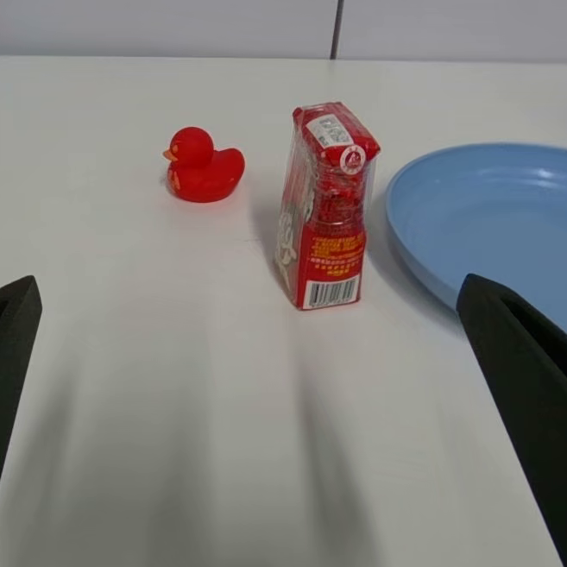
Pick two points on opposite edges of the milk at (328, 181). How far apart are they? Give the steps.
Actual size ≈ 9.9 cm
Opposite edges: (312, 309), (339, 102)
Apparent size = √((339 − 312)² + (309 − 102)²) = 209 px
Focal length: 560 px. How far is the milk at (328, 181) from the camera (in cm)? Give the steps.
Distance from the camera = focal length × actual size ÷ apparent size = 560 × 9.9 ÷ 209 = 26.5 cm
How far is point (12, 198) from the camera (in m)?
0.36
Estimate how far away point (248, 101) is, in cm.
49.0
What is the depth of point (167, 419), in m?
0.23
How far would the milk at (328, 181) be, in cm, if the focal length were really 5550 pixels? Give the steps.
Distance from the camera = focal length × actual size ÷ apparent size = 5550 × 9.9 ÷ 209 = 262.9 cm
